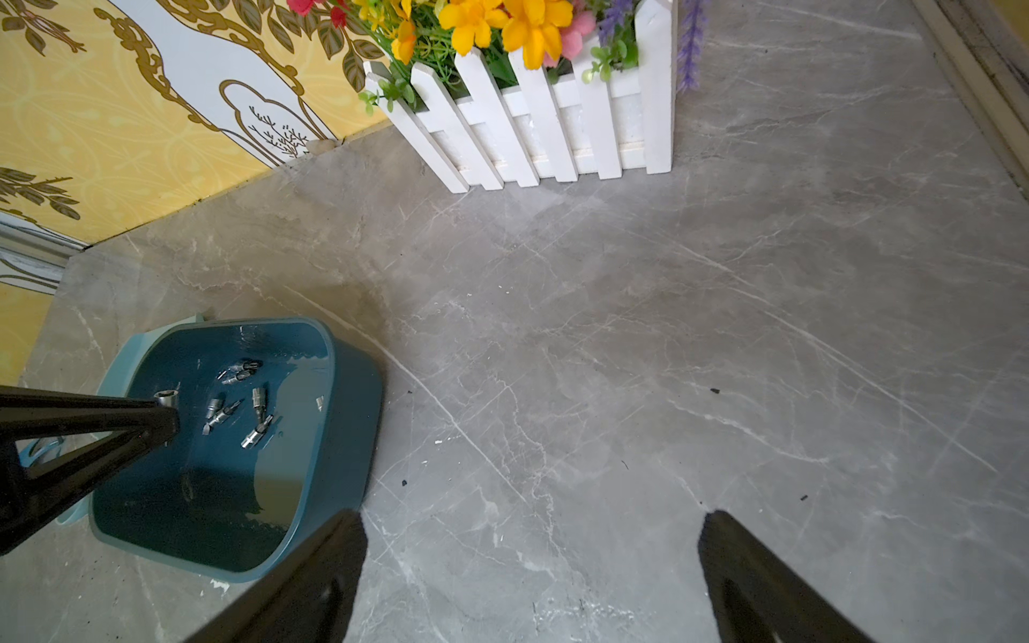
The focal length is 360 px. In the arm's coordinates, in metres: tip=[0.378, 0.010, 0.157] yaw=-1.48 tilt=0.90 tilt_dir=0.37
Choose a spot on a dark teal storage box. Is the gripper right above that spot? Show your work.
Dark teal storage box: at (212, 507)
Where the gripper would land: (608, 501)
Gap right in the picture ≈ -0.362 m
Gap up in the picture ≈ -0.012 m
Picture right, in the arm's axes = (cos(yaw), sin(yaw)) = (cos(-1.48), sin(-1.48)) = (0.091, -0.996)
Picture up, in the arm's axes = (-sin(yaw), cos(yaw)) = (0.996, 0.091)
Move = gap right × picture right + gap up × picture up = -0.362 × (0.091, -0.996) + (-0.012) × (0.996, 0.091) = (-0.045, 0.359) m
New position = tip + move = (0.378, 0.010) + (-0.045, 0.359) = (0.333, 0.369) m
Length of the move = √((-0.045)² + 0.359²) = 0.362 m
Lined up (within 0.02 m)? 0.362 ≥ 0.02, so no
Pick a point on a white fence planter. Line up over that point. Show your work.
White fence planter: at (537, 130)
Where the gripper would land: (608, 501)
Gap right in the picture ≈ -0.025 m
Gap up in the picture ≈ 0.241 m
Picture right, in the arm's axes = (cos(yaw), sin(yaw)) = (cos(-1.48), sin(-1.48)) = (0.091, -0.996)
Picture up, in the arm's axes = (-sin(yaw), cos(yaw)) = (0.996, 0.091)
Move = gap right × picture right + gap up × picture up = -0.025 × (0.091, -0.996) + 0.241 × (0.996, 0.091) = (0.238, 0.047) m
New position = tip + move = (0.378, 0.010) + (0.238, 0.047) = (0.616, 0.057) m
Length of the move = √(0.238² + 0.047²) = 0.243 m
Lined up already (within 0.02 m)? 0.243 ≥ 0.02, so no
